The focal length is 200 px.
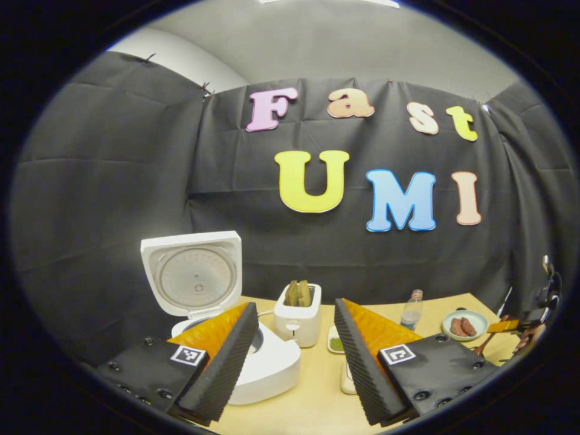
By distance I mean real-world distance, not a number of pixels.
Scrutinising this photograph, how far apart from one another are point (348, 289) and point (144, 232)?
104.2 centimetres

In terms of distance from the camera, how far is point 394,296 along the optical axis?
30.92 inches

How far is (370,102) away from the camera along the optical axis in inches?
31.11

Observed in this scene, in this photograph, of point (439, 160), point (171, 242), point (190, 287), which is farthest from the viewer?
point (439, 160)

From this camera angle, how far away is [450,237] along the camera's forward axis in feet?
2.254

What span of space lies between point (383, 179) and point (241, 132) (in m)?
0.794

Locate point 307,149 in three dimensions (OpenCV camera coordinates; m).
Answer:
(0.083, -0.379, 0.890)

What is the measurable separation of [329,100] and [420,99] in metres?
0.543

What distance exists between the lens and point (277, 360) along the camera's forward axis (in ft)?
0.948

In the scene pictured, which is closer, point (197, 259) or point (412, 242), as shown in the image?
point (197, 259)

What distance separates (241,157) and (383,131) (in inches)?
29.37

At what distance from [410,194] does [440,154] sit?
1.025ft

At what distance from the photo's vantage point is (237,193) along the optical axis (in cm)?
95.2

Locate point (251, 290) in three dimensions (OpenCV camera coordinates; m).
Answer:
(-0.207, 0.446, 0.951)

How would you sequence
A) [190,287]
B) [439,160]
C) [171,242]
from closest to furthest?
[171,242], [190,287], [439,160]

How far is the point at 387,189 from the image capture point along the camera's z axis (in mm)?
791

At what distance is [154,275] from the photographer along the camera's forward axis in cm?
35.7

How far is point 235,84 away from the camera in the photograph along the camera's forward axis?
176.8 centimetres

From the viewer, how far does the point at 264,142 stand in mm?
932

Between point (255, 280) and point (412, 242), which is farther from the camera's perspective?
point (255, 280)

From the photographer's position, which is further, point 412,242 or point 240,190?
point 240,190

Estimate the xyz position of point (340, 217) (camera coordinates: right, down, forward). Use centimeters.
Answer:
(23.0, 0.1, 85.7)

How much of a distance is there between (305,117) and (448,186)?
0.827 meters
